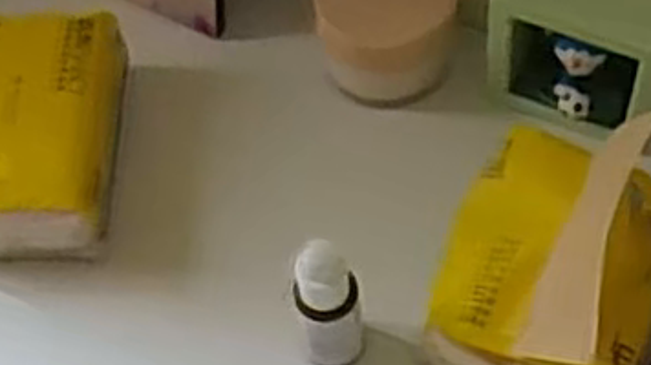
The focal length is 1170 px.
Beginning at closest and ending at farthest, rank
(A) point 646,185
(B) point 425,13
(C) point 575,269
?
(C) point 575,269 → (A) point 646,185 → (B) point 425,13

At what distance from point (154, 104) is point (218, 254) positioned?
0.098 m

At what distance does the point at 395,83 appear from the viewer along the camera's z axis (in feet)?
2.272

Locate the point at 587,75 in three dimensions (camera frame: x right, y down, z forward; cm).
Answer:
(15.1, -6.2, 66.8)

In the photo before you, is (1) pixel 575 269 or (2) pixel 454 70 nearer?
(1) pixel 575 269

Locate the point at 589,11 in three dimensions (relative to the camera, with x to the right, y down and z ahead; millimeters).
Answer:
(140, -90, 612)

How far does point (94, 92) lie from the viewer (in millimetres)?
666

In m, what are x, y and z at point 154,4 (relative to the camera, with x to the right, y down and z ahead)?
(-0.108, -0.113, 0.747)

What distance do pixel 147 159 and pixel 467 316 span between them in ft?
0.759

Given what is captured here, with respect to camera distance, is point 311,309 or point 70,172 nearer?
point 311,309

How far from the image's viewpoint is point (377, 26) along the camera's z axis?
683 mm

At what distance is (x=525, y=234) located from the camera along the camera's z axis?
58.7 cm

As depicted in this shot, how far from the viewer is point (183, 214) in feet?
2.273

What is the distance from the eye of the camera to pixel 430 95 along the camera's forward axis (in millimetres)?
699

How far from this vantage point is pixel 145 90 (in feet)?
2.334

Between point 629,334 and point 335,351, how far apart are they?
0.150 metres

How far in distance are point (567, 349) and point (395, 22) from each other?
9.20 inches

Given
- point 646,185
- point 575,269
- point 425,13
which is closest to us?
point 575,269

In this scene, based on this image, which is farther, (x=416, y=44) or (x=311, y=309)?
(x=416, y=44)

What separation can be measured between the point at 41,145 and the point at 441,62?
236 mm

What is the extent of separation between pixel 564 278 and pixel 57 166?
279 mm

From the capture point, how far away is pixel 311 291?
555 mm

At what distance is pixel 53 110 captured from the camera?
2.132 ft
